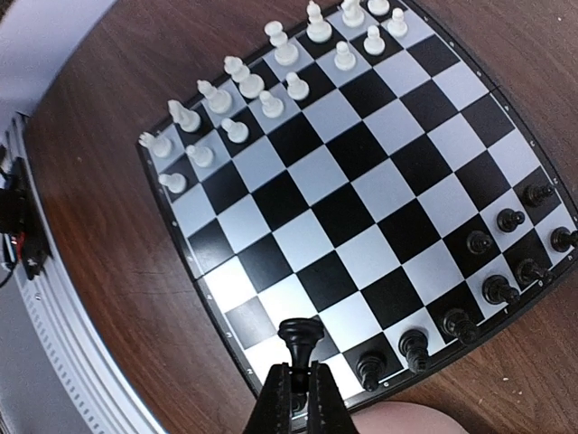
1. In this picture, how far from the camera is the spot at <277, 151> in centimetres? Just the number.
21.6
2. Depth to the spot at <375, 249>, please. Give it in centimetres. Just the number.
19.2
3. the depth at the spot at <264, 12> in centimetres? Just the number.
25.5
